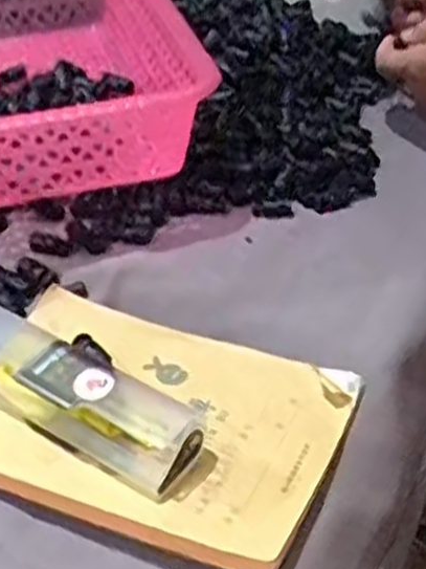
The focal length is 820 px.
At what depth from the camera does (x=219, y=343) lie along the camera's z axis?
1.611 ft

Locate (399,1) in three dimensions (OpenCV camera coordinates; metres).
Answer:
(0.150, -0.222, 0.695)

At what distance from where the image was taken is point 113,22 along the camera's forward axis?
0.711m

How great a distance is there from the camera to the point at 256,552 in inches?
14.71

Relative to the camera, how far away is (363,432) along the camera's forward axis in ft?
1.484

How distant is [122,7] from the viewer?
70.1 cm

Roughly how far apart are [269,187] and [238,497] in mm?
261

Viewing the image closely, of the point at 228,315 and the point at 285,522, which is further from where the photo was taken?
the point at 228,315

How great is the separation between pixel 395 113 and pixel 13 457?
462 mm

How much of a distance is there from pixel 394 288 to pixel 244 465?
0.172 metres

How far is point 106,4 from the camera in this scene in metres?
0.728

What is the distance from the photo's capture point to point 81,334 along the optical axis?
0.497m

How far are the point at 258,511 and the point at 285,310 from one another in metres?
0.152

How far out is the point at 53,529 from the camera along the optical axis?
0.405 m

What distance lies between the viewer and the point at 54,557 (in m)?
0.392

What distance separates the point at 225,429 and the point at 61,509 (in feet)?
0.322

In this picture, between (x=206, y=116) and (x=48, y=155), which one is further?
(x=206, y=116)

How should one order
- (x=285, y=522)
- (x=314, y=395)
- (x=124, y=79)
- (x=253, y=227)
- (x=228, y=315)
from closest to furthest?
(x=285, y=522)
(x=314, y=395)
(x=228, y=315)
(x=253, y=227)
(x=124, y=79)

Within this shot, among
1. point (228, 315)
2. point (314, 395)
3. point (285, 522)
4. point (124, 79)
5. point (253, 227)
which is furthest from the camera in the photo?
point (124, 79)

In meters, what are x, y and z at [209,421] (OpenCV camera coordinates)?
(-0.002, 0.076, 0.452)

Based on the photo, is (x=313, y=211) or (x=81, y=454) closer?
(x=81, y=454)

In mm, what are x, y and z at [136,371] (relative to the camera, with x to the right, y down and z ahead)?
(-45, 52, 486)

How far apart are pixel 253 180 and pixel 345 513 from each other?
10.42 inches
